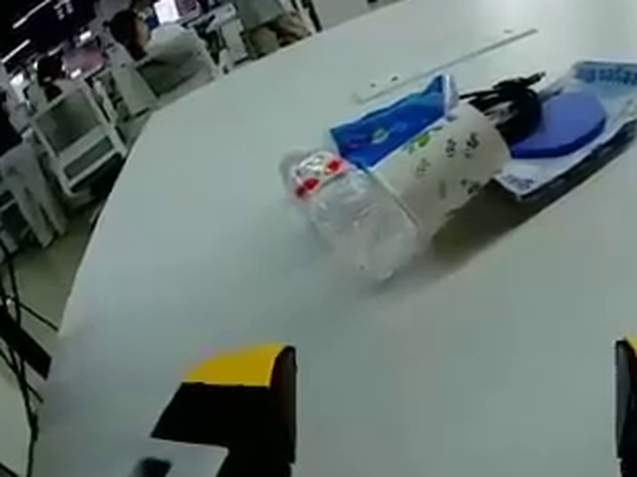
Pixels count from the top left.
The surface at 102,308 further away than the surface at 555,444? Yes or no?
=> yes
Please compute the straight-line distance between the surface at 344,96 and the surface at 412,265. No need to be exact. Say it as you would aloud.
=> three hundred eighty-two millimetres
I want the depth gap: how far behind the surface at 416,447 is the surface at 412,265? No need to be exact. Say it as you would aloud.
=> ninety-six millimetres
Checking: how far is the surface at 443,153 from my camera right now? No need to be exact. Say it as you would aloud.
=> two hundred fifty-nine millimetres
